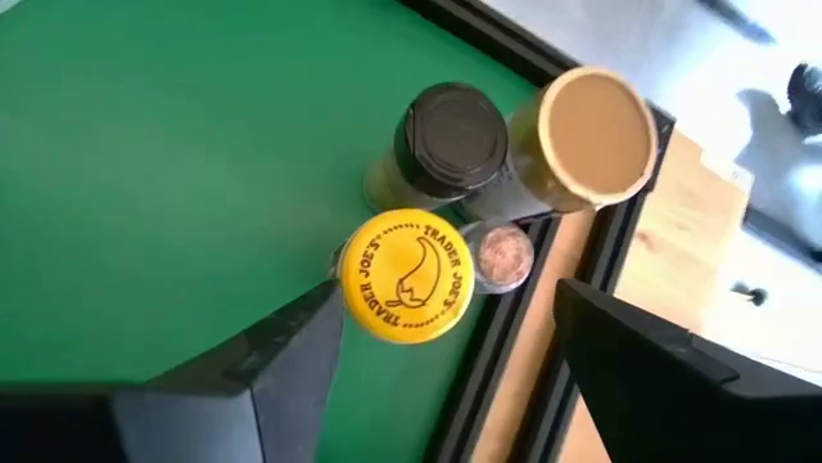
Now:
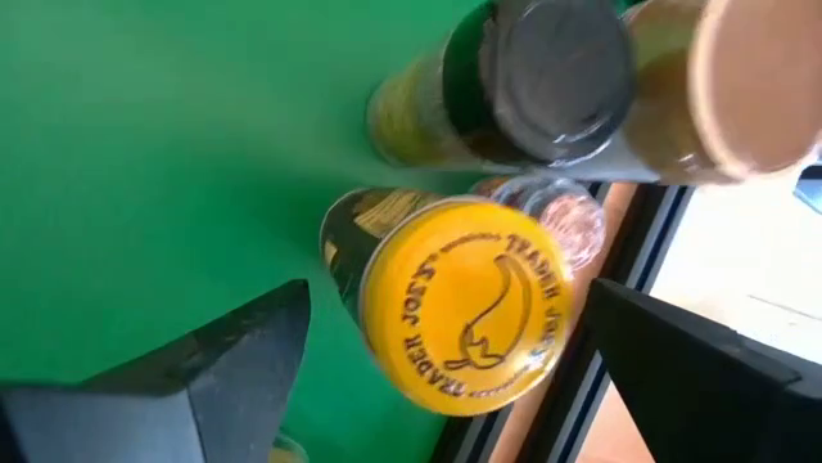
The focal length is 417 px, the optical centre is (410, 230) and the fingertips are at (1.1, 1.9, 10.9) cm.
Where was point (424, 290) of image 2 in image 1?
[373, 256]
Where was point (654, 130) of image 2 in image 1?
[534, 174]
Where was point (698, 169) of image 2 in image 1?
[560, 193]
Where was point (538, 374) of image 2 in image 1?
[453, 319]
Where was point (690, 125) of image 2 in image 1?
[546, 165]
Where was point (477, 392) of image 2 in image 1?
[408, 324]
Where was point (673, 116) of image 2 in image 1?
[538, 162]
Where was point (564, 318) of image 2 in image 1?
[465, 280]
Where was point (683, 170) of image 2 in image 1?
[554, 196]
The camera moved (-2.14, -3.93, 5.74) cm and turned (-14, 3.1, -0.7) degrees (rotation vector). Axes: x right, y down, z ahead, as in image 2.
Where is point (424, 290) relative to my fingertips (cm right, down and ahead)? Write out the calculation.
Same point in image 1: (373, 256)
Lens distortion: small
Without the rotation = (373, 256) rotated by (14, -3.1, 0.7) degrees = (350, 152)
Disparity in y = 152 - 290 = -138 px
Pixels from centre = 152 - 230 = -78 px
Depth = (focal length * move down - pixels from centre * move ahead) / disparity = (417 * (-3.93) - (-78) * 5.74) / (-138) = (-1638.81 - (-447.72)) / (-138) = -1191.09 / (-138) = 8.6 cm
Right of the camera = (x - centre x) * depth / focal length = (424 - 410) * 8.6 / 417 = 0.3 cm
Down from the camera = (y - centre y) * depth / focal length = (290 - 230) * 8.6 / 417 = 1.2 cm
Offset = (right, down, depth) - fingertips = (0.3, 1.2, 8.6) - (1.1, 1.9, 10.9) = (-0.8, -0.7, -2.3) cm
Between the fingers? maybe
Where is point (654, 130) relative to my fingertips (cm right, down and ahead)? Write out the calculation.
Same point in image 1: (534, 174)
Lens distortion: small
Without the rotation = (534, 174) rotated by (14, -3.1, 0.7) degrees = (518, 68)
Disparity in x = 518 - 654 = -136 px
Pixels from centre = 518 - 410 = 108 px
Depth = (focal length * move right - pixels from centre * move ahead) / disparity = (417 * (-2.14) - 108 * 5.74) / (-136) = (-892.38 - 619.92) / (-136) = -1512.3 / (-136) = 11.1 cm
Right of the camera = (x - centre x) * depth / focal length = (654 - 410) * 11.1 / 417 = 6.5 cm
Down from the camera = (y - centre y) * depth / focal length = (130 - 230) * 11.1 / 417 = -2.7 cm
Offset = (right, down, depth) - fingertips = (6.5, -2.7, 11.1) - (1.1, 1.9, 10.9) = (5.4, -4.6, 0.2) cm
Between the fingers? no
